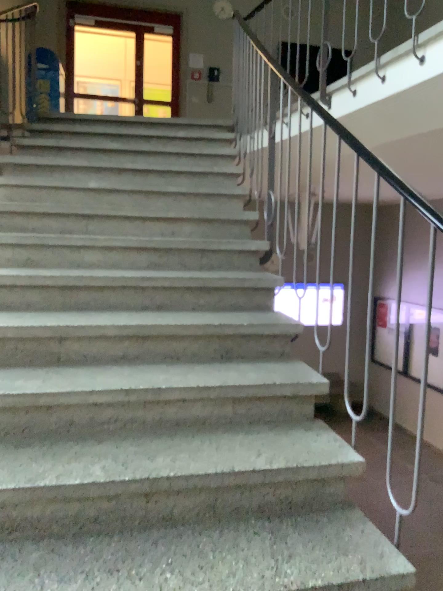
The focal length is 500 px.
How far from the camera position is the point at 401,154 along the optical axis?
11.7ft

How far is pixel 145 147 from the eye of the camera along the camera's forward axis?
147 inches

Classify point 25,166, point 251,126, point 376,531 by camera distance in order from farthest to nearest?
point 25,166 > point 251,126 > point 376,531

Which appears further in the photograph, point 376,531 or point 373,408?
point 373,408

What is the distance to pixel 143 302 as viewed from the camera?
2.20 metres

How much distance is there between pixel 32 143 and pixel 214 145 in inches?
53.2

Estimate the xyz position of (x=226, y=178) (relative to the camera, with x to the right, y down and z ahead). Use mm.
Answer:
(38, -763, 3408)

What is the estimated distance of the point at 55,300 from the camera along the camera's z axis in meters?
2.15

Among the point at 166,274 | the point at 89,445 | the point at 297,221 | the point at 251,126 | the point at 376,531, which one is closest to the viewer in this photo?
the point at 376,531

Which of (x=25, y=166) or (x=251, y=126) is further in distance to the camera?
(x=25, y=166)

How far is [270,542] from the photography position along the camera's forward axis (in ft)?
4.41

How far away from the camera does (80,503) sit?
1.36m

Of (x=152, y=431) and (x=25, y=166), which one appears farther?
(x=25, y=166)

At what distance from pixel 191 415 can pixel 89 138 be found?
279cm

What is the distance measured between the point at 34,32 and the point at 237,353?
3.59 m

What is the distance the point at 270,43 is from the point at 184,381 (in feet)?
10.2

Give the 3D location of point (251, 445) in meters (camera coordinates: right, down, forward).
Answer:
(0.10, 0.50, 1.60)

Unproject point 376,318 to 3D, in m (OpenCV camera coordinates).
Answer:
(0.47, 0.09, 1.50)

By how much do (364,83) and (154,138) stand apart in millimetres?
1715

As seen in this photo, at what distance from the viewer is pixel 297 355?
2.01 meters

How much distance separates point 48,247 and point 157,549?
5.37ft

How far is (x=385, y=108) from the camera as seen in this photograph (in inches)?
110

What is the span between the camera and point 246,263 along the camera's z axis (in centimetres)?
257
